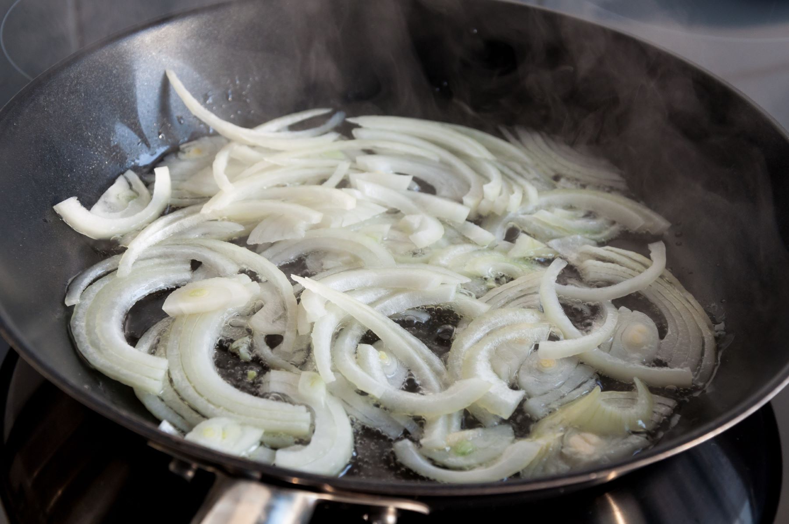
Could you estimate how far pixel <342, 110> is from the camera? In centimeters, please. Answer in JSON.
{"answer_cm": 47.5}
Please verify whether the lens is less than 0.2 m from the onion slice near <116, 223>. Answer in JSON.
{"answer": false}
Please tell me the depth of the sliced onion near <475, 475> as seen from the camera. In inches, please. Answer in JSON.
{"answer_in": 11.9}
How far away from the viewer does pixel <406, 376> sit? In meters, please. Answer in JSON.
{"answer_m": 0.340}
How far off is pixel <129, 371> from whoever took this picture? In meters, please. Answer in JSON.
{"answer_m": 0.327}
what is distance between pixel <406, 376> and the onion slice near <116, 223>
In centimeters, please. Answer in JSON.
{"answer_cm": 13.6}
